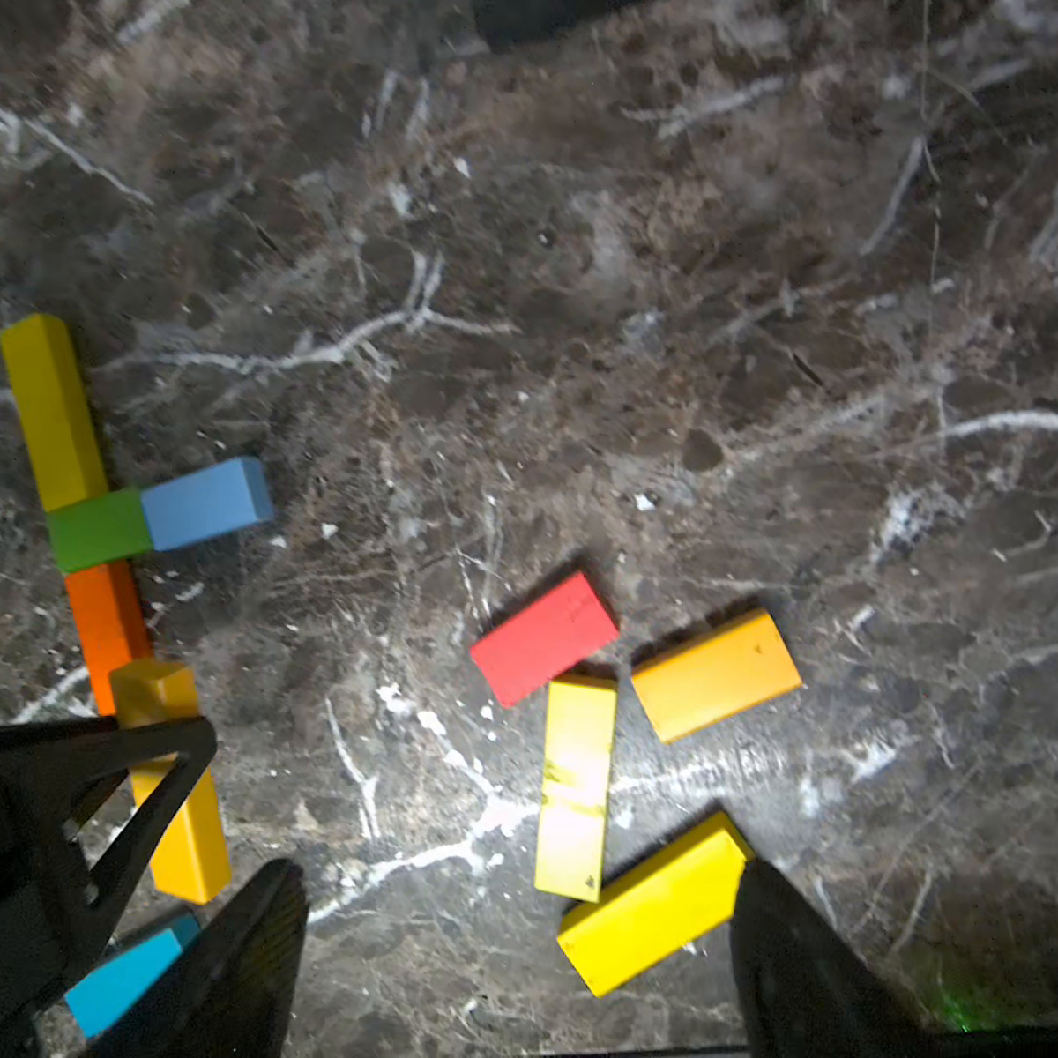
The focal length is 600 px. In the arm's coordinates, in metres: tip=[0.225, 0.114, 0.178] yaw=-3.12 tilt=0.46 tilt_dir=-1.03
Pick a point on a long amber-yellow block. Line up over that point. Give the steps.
Long amber-yellow block: pixel (583, 699)
Where the gripper would land: (607, 646)
Offset right in the picture: about -0.009 m
Offset up in the picture: about -0.023 m
Picture right, in the arm's axes = (cos(yaw), sin(yaw)) = (cos(-3.12), sin(-3.12)) = (-1.000, -0.022)
Picture up, in the arm's axes = (-sin(yaw), cos(yaw)) = (0.022, -1.000)
Move = offset right * picture right + offset up * picture up = -0.009 * (-1.000, -0.022) + (-0.023) * (0.022, -1.000) = (0.008, 0.023) m
Target = tip + move = (0.225, 0.114) + (0.008, 0.023) = (0.233, 0.137) m
Distance to move = sqrt(0.008^2 + 0.023^2) = 0.024 m
Lined up to begin with (within 0.02 m)? 0.024 >= 0.02, so no
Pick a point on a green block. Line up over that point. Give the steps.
Green block: pixel (100, 531)
Where the gripper would land: (607, 646)
Offset right in the picture: about -0.252 m
Offset up in the picture: about 0.039 m
Picture right, in the arm's axes = (cos(yaw), sin(yaw)) = (cos(-3.12), sin(-3.12)) = (-1.000, -0.022)
Picture up, in the arm's axes = (-sin(yaw), cos(yaw)) = (0.022, -1.000)
Move = offset right * picture right + offset up * picture up = -0.252 * (-1.000, -0.022) + 0.039 * (0.022, -1.000) = (0.253, -0.033) m
Target = tip + move = (0.225, 0.114) + (0.253, -0.033) = (0.478, 0.081) m
Distance to move = sqrt(0.253^2 + (-0.033)^2) = 0.255 m
Lined up to begin with (within 0.02 m)? 0.255 >= 0.02, so no
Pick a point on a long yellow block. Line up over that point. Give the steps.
Long yellow block: pixel (671, 897)
Where the gripper would land: (607, 646)
Offset right in the picture: about 0.029 m
Offset up in the picture: about -0.100 m
Picture right, in the arm's axes = (cos(yaw), sin(yaw)) = (cos(-3.12), sin(-3.12)) = (-1.000, -0.022)
Picture up, in the arm's axes = (-sin(yaw), cos(yaw)) = (0.022, -1.000)
Move = offset right * picture right + offset up * picture up = 0.029 * (-1.000, -0.022) + (-0.100) * (0.022, -1.000) = (-0.031, 0.099) m
Target = tip + move = (0.225, 0.114) + (-0.031, 0.099) = (0.194, 0.213) m
Distance to move = sqrt((-0.031)^2 + 0.099^2) = 0.104 m
Lined up to begin with (within 0.02 m)? 0.104 >= 0.02, so no
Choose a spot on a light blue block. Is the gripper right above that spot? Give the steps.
Light blue block: pixel (206, 504)
Where the gripper would land: (607, 646)
Offset right in the picture: about -0.190 m
Offset up in the picture: about 0.052 m
Picture right, in the arm's axes = (cos(yaw), sin(yaw)) = (cos(-3.12), sin(-3.12)) = (-1.000, -0.022)
Picture up, in the arm's axes = (-sin(yaw), cos(yaw)) = (0.022, -1.000)
Move = offset right * picture right + offset up * picture up = -0.190 * (-1.000, -0.022) + 0.052 * (0.022, -1.000) = (0.191, -0.048) m
Target = tip + move = (0.225, 0.114) + (0.191, -0.048) = (0.416, 0.066) m
Distance to move = sqrt(0.191^2 + (-0.048)^2) = 0.197 m
Lined up (within 0.02 m)? 0.197 >= 0.02, so no
